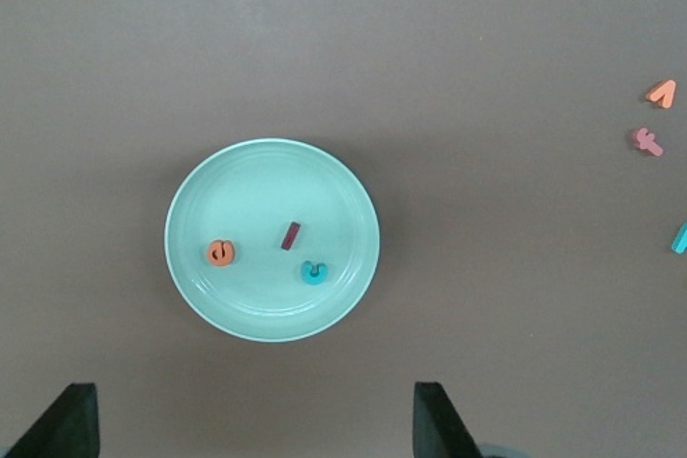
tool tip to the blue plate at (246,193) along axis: 0.34 metres.
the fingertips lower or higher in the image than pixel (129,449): Higher.
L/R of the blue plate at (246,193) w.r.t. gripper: Left.
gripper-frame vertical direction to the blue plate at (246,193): Up.
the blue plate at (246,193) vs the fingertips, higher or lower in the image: Higher.
